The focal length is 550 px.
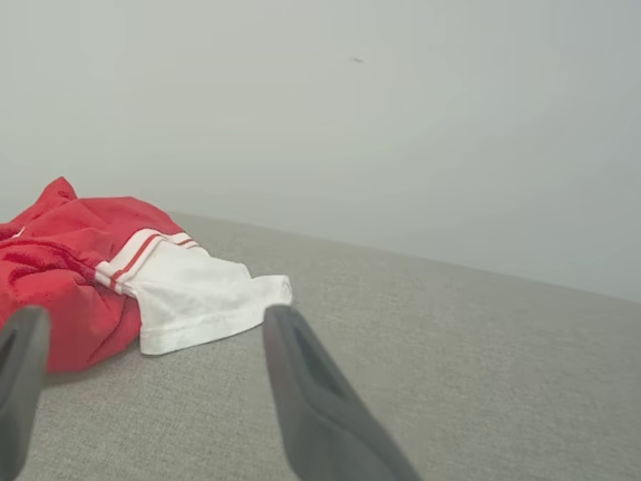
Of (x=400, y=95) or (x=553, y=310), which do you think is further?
(x=400, y=95)

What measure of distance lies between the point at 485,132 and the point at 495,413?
427 mm

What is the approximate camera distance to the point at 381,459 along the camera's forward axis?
73mm

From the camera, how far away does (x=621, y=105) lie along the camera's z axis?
677 mm

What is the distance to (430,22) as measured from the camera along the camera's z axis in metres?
0.665

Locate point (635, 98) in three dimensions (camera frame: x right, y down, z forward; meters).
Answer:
(0.323, -0.147, 0.673)

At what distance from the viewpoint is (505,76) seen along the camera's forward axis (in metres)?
0.676

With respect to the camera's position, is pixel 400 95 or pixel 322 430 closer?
pixel 322 430

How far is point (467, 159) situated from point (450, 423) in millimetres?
441

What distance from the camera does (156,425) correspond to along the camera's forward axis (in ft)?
0.896

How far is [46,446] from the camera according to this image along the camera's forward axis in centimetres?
24.5

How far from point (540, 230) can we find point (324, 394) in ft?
2.274

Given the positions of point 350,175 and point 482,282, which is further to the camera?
point 350,175

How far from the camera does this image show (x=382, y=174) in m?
0.722

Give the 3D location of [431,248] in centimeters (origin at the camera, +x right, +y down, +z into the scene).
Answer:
(13.5, 1.2, 74.6)

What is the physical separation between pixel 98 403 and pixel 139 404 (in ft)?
0.077

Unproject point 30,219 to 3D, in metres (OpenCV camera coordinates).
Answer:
(-0.199, -0.017, 0.347)

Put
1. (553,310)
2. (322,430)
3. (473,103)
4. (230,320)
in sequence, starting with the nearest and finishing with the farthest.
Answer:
(322,430), (230,320), (553,310), (473,103)

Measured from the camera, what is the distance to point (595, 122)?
0.684 meters

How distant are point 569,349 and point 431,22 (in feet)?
1.306

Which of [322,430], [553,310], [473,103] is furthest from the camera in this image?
[473,103]

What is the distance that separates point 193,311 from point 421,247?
450mm

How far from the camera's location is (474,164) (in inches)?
27.89
